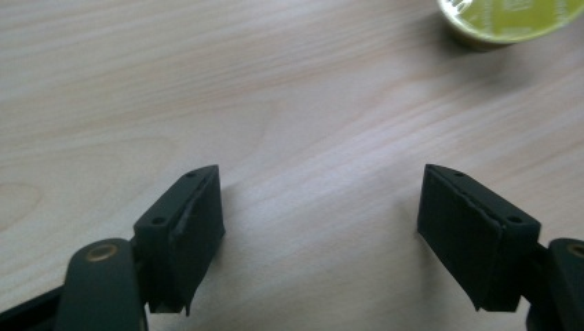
For the spot at pixel (163, 273) versus the spot at pixel (248, 138), the deeper object is the spot at pixel (248, 138).
The camera sees the spot at pixel (22, 152) at a depth of 11.7 centimetres.
From where the picture was taken, the green capsule seen at (507, 21) is about 11.7 centimetres away.
The spot at pixel (241, 141) is at a depth of 12.1 centimetres.
Along the camera's viewing axis, the spot at pixel (73, 111) is 12.4 centimetres out.
